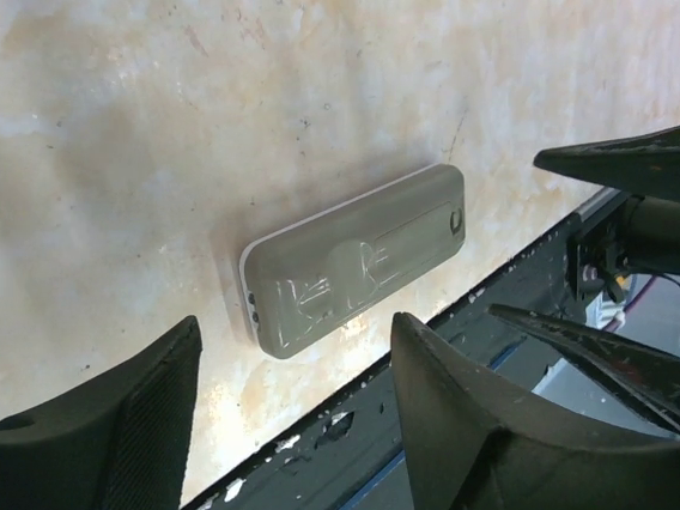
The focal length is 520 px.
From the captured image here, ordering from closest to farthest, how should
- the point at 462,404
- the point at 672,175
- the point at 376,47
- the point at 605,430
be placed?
the point at 605,430 < the point at 462,404 < the point at 672,175 < the point at 376,47

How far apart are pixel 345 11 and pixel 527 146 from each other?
17.8cm

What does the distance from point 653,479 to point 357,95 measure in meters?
0.200

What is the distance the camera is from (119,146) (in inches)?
6.20

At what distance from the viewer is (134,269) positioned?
16.9 centimetres

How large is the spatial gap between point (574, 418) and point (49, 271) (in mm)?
143

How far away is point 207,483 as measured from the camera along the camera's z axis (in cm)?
21.0

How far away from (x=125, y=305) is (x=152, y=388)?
8.8 centimetres

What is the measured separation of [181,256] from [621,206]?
39.8 cm

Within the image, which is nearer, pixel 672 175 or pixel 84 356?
pixel 84 356

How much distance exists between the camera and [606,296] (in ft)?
1.556

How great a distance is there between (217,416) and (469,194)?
7.38 inches

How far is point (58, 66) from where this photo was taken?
141 mm

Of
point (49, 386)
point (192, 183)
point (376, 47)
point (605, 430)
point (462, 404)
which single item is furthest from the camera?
point (376, 47)

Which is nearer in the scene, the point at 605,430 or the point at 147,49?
the point at 605,430

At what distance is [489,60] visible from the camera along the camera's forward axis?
291 millimetres

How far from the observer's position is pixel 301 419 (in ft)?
0.801

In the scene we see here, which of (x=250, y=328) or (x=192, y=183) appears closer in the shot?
(x=192, y=183)

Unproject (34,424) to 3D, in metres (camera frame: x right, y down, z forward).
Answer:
(-0.043, 0.024, 0.068)

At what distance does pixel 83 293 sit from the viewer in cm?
15.8

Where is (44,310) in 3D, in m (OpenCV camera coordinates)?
(-0.091, 0.017, 0.151)

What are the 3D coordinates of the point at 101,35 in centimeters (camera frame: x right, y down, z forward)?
(-7.1, -6.5, 14.7)

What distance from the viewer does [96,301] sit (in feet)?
0.531
